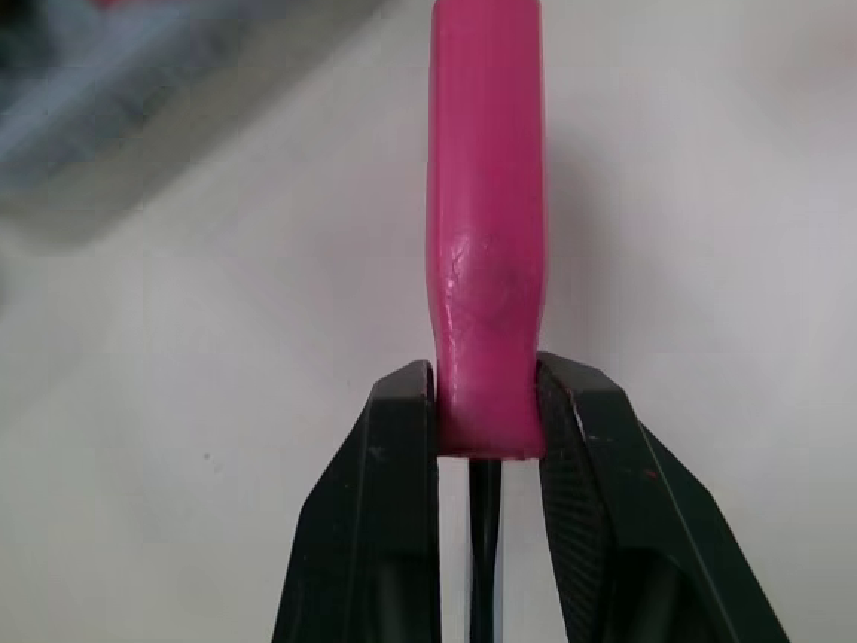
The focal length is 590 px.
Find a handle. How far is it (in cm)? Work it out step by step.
Pixel: (485, 157)
Edges: (427, 215), (543, 215)
Size in the image = 543 - 427 = 116 px
Physical size ≈ 1.8 cm
Distance from the camera = focal length * physical size / size in the image = 590 * 1.8 / 116 = 9.2 cm
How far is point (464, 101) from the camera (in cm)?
9.4
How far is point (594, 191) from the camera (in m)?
0.128
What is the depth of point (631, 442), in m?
0.069
